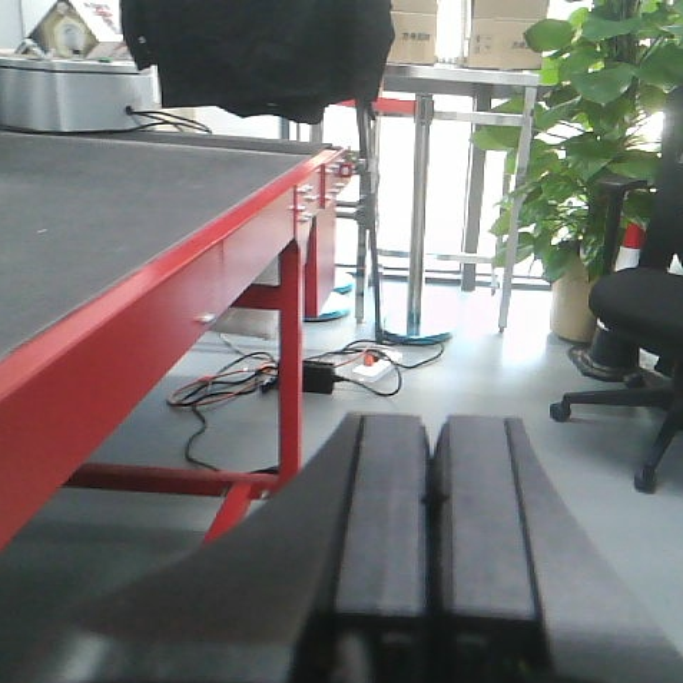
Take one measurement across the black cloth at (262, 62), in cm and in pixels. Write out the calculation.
Physical size ≈ 54.7 cm
Edge pixels: (135, 62), (385, 62)
Size in the image = 385 - 135 = 250 px
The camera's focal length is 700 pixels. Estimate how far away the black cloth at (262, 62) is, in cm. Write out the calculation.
Depth = focal length × physical size / size in the image = 700 × 54.7 / 250 = 153.2 cm
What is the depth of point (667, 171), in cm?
204.1
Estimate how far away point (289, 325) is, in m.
1.33
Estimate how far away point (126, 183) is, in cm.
103.3
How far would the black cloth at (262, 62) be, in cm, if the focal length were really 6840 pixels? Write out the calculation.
Depth = focal length × physical size / size in the image = 6840 × 54.7 / 250 = 1496.6 cm
